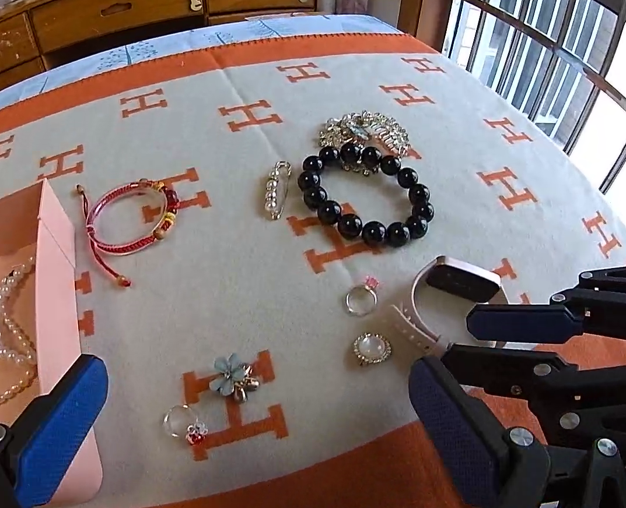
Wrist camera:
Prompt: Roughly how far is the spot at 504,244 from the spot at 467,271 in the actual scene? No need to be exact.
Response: ~3 inches

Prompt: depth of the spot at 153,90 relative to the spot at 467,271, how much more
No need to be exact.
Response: Estimated 5 inches.

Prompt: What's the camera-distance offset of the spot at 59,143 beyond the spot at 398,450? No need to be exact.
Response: Looks like 4 inches.

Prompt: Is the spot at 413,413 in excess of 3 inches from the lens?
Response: Yes.

